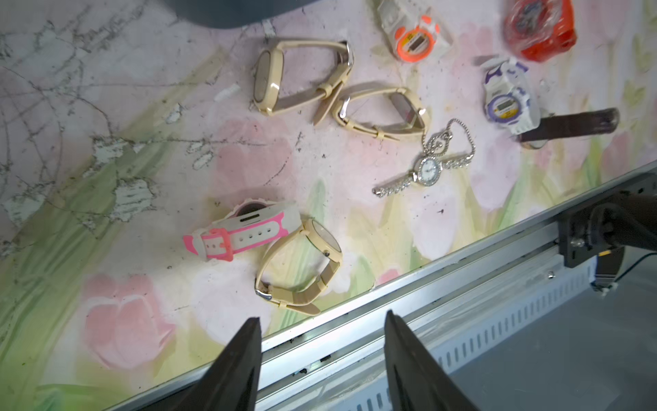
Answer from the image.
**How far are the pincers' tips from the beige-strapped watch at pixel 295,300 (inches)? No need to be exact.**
4 inches

